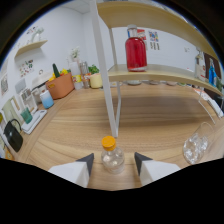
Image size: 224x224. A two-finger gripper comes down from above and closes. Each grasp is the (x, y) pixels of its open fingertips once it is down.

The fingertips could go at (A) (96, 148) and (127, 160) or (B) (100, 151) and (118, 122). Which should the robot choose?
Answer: A

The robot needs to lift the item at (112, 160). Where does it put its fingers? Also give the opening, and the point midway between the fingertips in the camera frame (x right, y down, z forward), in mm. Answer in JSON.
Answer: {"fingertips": [[97, 154], [126, 155]], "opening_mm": 45, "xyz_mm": [-1, 63, 119]}

